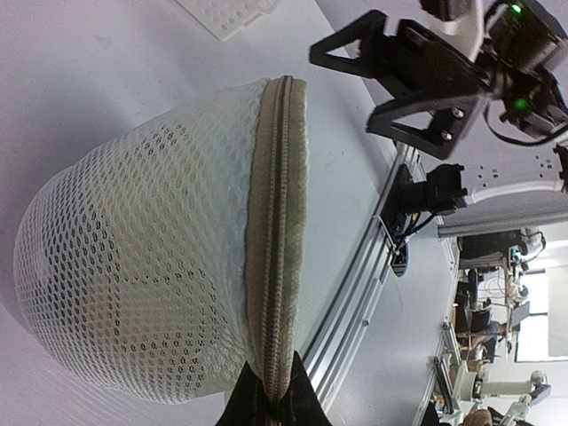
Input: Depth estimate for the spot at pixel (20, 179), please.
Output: Estimated at 17.6 cm.
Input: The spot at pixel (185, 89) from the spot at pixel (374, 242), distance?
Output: Best guess: 38.8 cm.
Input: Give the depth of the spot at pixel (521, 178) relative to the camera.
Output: Approximately 40.6 cm.
